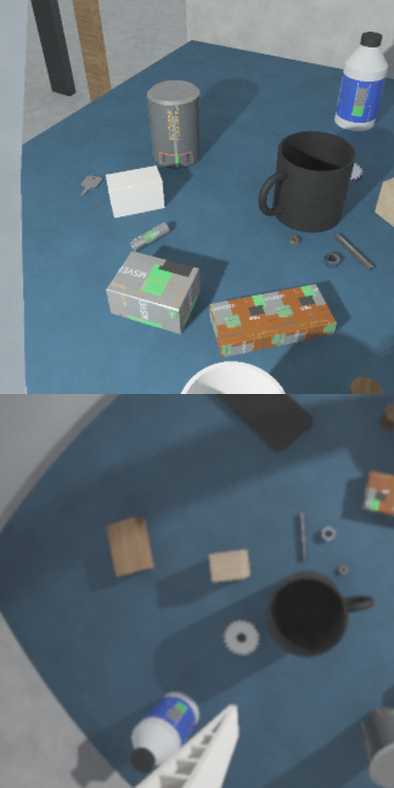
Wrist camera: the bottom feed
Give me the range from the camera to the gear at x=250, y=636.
about 47.9 centimeters
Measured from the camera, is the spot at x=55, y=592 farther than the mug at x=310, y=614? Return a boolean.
true
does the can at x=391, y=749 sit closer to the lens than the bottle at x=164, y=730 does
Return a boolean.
true
